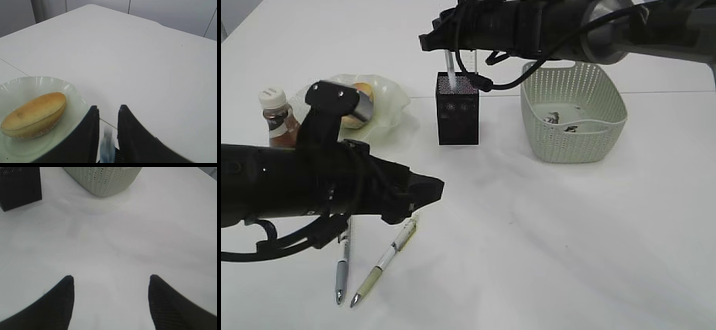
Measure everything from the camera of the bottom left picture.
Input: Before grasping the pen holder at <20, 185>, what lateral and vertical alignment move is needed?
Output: 14.7 cm left, 6.1 cm up.
